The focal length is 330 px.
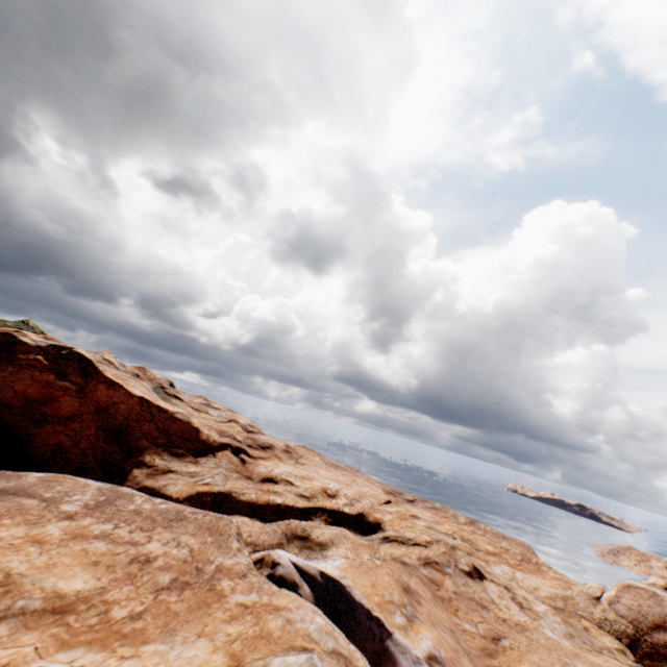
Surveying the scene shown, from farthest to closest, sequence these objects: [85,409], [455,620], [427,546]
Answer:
[85,409], [427,546], [455,620]

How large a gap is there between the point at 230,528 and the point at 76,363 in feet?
77.7

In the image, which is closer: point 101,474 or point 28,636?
point 28,636

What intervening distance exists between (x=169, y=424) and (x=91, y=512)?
17775 mm

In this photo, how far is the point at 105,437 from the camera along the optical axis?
28.6m

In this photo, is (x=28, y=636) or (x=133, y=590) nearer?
(x=28, y=636)

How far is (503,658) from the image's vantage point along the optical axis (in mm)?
19172

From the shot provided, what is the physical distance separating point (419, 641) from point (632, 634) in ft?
94.3

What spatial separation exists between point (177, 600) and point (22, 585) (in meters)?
5.21

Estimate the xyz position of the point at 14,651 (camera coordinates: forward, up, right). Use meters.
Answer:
(9.51, -9.08, -9.11)

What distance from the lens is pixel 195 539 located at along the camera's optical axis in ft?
52.7

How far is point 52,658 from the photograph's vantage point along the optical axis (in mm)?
9773

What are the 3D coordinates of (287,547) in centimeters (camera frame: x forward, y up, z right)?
(1917, -1231, -267)

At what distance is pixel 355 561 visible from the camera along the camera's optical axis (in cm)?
1873

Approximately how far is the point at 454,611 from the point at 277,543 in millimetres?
12576

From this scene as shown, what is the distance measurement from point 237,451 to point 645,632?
40.6 metres

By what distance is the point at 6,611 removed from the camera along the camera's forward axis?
10719 mm

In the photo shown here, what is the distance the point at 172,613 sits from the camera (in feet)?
40.0

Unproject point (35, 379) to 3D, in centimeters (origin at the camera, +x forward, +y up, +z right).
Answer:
(2892, -402, -2580)

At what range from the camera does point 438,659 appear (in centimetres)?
1493

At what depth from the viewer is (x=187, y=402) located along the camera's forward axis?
50.3 metres

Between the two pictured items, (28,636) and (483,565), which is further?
(483,565)

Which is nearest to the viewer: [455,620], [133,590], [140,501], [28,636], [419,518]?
[28,636]
